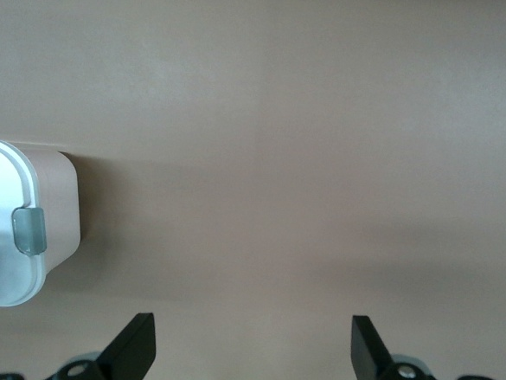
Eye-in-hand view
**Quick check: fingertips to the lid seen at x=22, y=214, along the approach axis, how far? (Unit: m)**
0.282

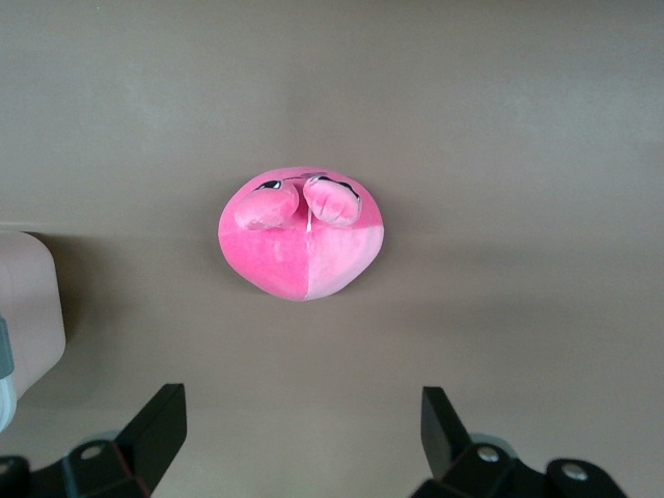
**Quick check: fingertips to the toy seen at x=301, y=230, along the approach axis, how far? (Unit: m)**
0.233

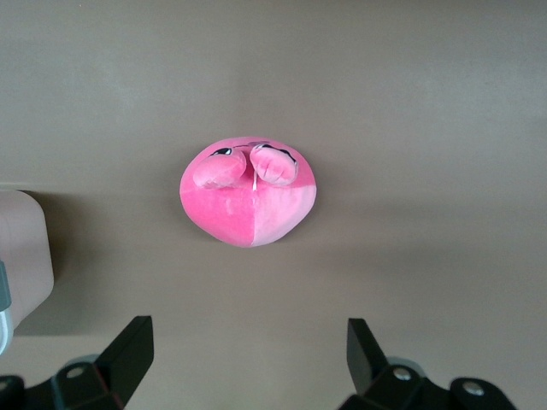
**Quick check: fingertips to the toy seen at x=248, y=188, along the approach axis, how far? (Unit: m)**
0.232

